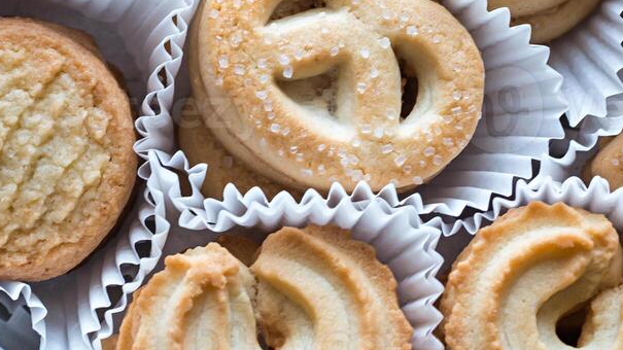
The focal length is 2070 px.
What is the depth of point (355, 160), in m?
0.346
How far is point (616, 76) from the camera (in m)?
0.362
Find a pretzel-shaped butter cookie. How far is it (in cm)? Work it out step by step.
Position in the image: (330, 68)
Edges: (203, 7), (472, 134)
Span in the image = sqrt((472 - 203)^2 + (134 - 7)^2) = 297 px
True span ≈ 5.0 cm
Distance = focal length * true span / span in the image = 2070 * 5.0 / 297 = 34.8 cm
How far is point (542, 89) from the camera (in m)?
0.358
